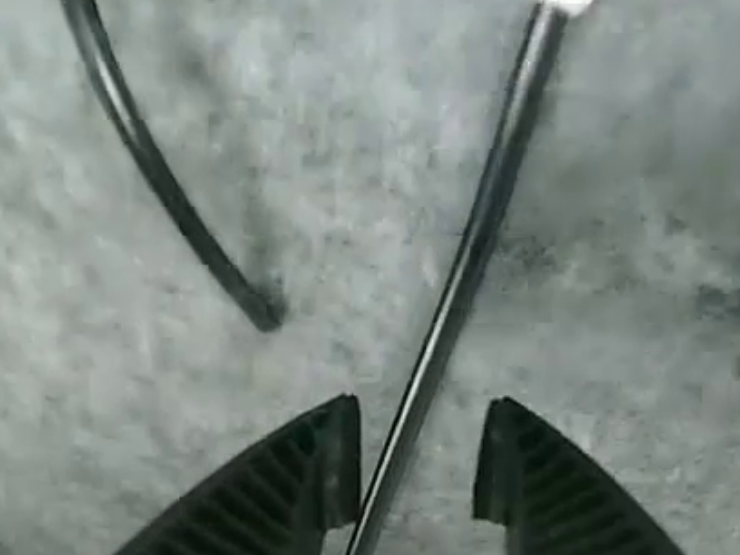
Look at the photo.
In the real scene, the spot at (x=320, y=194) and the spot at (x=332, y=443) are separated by 46 mm, point to point.
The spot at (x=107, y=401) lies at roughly 170 mm from the camera.
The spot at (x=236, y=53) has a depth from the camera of 132 mm.
